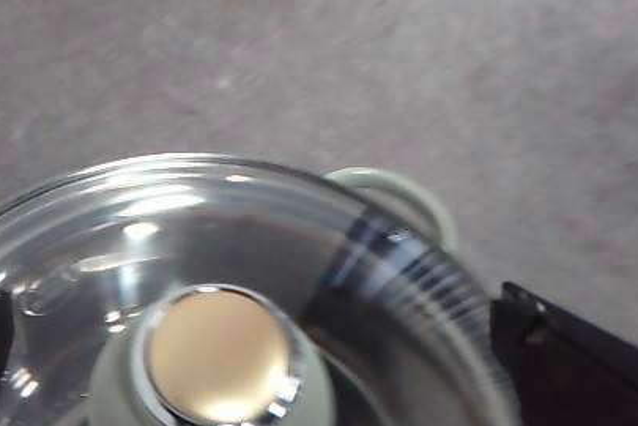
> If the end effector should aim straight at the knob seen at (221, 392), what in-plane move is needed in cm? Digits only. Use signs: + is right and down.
[-1, +5]
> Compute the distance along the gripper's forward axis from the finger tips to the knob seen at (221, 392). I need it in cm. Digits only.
4
